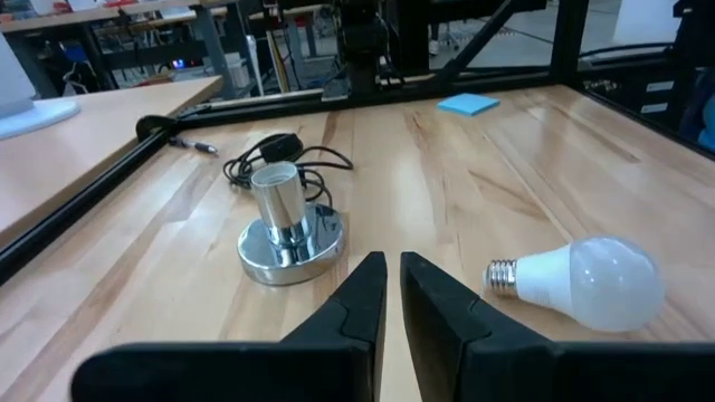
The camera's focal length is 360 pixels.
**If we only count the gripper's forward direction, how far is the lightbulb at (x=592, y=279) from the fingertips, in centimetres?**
7.4cm

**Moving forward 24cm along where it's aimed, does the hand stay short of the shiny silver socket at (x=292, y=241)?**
Nope

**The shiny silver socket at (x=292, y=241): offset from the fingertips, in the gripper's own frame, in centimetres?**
6.9cm to the left, 7.9cm down, 18.1cm forward

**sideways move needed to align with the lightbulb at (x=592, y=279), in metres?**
0.117m to the right

